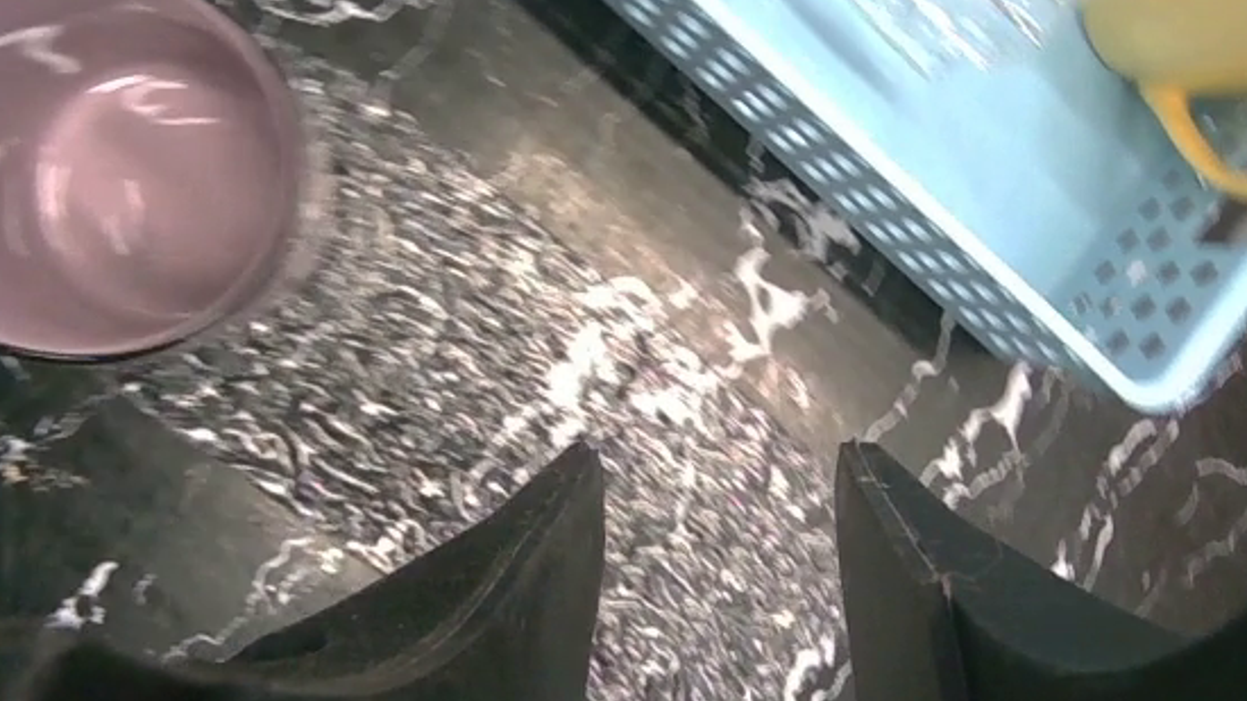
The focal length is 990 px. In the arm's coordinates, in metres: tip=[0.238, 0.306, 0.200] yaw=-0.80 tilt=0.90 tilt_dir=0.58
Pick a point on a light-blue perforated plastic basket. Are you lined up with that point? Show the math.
Light-blue perforated plastic basket: at (1003, 171)
Where the gripper would land, going straight down: (572, 388)
Gap right in the picture ≈ 0.157 m
Gap up in the picture ≈ 0.078 m
Picture right, in the arm's axes = (cos(yaw), sin(yaw)) = (cos(-0.80), sin(-0.80)) = (0.697, -0.717)
Picture up, in the arm's axes = (-sin(yaw), cos(yaw)) = (0.717, 0.697)
Move = gap right * picture right + gap up * picture up = 0.157 * (0.697, -0.717) + 0.078 * (0.717, 0.697) = (0.165, -0.058) m
New position = tip + move = (0.238, 0.306) + (0.165, -0.058) = (0.403, 0.248) m
Distance to move = sqrt(0.165^2 + (-0.058)^2) = 0.175 m
Lined up (within 0.02 m)? 0.175 >= 0.02, so no
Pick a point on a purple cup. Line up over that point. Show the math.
Purple cup: at (73, 187)
Where the gripper would land, going straight down: (572, 388)
Gap right in the picture ≈ -0.146 m
Gap up in the picture ≈ 0.061 m
Picture right, in the arm's axes = (cos(yaw), sin(yaw)) = (cos(-0.80), sin(-0.80)) = (0.697, -0.717)
Picture up, in the arm's axes = (-sin(yaw), cos(yaw)) = (0.717, 0.697)
Move = gap right * picture right + gap up * picture up = -0.146 * (0.697, -0.717) + 0.061 * (0.717, 0.697) = (-0.058, 0.147) m
New position = tip + move = (0.238, 0.306) + (-0.058, 0.147) = (0.180, 0.453) m
Distance to move = sqrt((-0.058)^2 + 0.147^2) = 0.158 m
Lined up already (within 0.02 m)? 0.158 >= 0.02, so no
